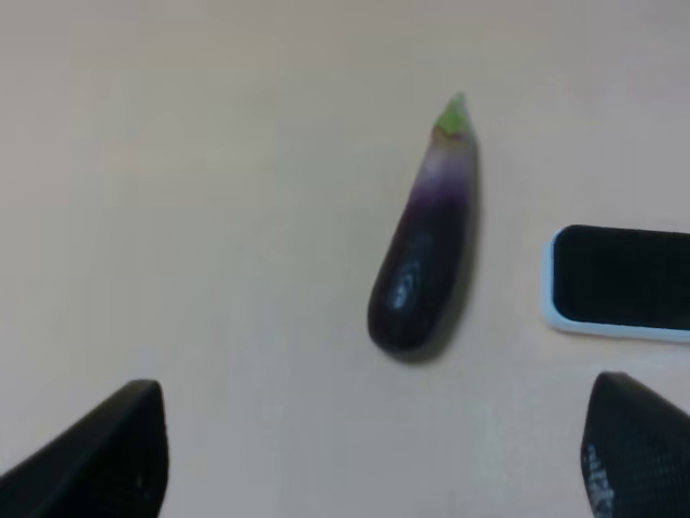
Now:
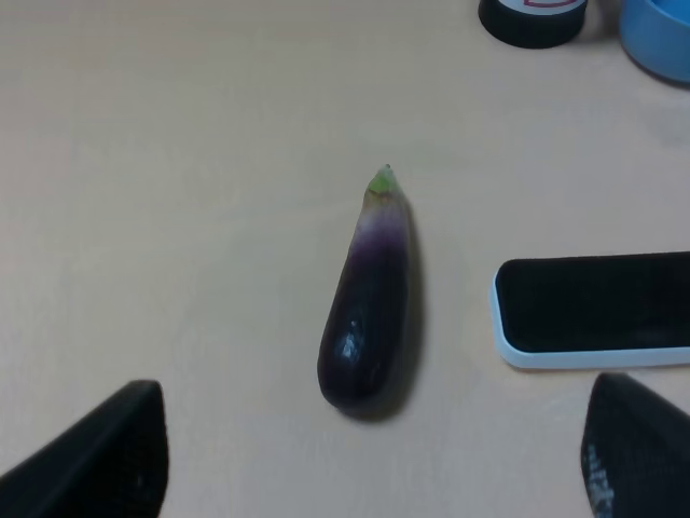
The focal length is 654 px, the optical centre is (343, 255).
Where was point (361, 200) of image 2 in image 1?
[428, 131]
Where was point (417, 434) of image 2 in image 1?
[454, 381]
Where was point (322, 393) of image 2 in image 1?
[370, 337]
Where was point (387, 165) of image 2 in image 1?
[460, 94]
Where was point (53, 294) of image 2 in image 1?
[118, 198]
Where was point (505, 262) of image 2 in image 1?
[566, 227]
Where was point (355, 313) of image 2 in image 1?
[409, 266]
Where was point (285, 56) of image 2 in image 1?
out of view
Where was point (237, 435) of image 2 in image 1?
[287, 360]
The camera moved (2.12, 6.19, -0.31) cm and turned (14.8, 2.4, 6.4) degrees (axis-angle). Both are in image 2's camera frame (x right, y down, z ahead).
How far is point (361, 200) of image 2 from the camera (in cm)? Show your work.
Match in image 1: (428, 131)
Lens distortion: small
With the camera's turn undone = (428, 131) rotated by (-14.8, -2.4, -6.4) degrees = (394, 294)
Disparity in y = 294 - 200 = 94 px
Pixels from centre = 294 - 255 = 39 px
Depth = (focal length * move down - pixels from centre * move ahead) / disparity = (654 * 6.19 - 39 * (-0.31)) / 94 = (4048.26 - (-12.09)) / 94 = 4060.35 / 94 = 43.2 cm
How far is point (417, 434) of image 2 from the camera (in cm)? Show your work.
Match in image 1: (454, 381)
Lens distortion: small
With the camera's turn undone = (454, 381) rotated by (-14.8, -2.4, -6.4) degrees = (459, 555)
Disparity in y = 555 - 434 = 121 px
Pixels from centre = 555 - 255 = 300 px
Depth = (focal length * move down - pixels from centre * move ahead) / disparity = (654 * 6.19 - 300 * (-0.31)) / 121 = (4048.26 - (-93)) / 121 = 4141.26 / 121 = 34.2 cm
